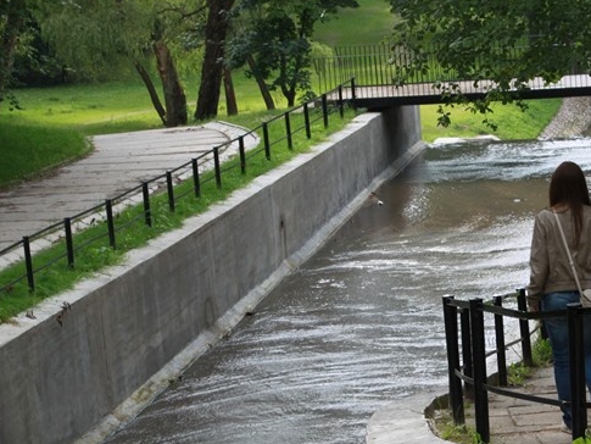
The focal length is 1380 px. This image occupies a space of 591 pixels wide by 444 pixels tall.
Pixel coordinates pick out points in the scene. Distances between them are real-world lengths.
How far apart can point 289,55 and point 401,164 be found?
4079 mm

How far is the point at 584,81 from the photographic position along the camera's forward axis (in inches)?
1411

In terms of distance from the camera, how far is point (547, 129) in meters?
47.2

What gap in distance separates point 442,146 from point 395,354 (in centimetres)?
2373

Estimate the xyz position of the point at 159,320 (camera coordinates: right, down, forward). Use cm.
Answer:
(-166, 120, 1697)

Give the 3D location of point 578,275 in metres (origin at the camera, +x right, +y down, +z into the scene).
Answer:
(1.64, 0.31, 7.95)

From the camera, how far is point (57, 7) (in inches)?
1367

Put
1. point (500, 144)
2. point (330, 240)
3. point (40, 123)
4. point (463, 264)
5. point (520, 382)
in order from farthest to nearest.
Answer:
point (500, 144) → point (40, 123) → point (330, 240) → point (463, 264) → point (520, 382)

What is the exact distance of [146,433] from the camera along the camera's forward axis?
14.7m

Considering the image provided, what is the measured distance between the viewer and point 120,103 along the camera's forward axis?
55.7m

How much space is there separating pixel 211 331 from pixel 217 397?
313 centimetres

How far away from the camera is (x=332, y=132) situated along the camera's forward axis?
29574mm

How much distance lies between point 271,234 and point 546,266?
47.3 ft

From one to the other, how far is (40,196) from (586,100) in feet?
125

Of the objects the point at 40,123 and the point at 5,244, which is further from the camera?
the point at 40,123

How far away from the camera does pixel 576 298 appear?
7.99m

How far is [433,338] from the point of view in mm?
17067

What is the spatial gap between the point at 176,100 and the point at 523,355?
2694cm

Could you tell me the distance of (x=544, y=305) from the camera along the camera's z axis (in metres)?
8.09

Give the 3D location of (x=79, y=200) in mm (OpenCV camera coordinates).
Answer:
(-3333, -329, 21586)

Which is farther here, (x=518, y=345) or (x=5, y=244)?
(x=5, y=244)

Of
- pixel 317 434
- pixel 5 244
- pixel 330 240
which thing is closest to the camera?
pixel 317 434

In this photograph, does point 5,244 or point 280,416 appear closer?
point 280,416
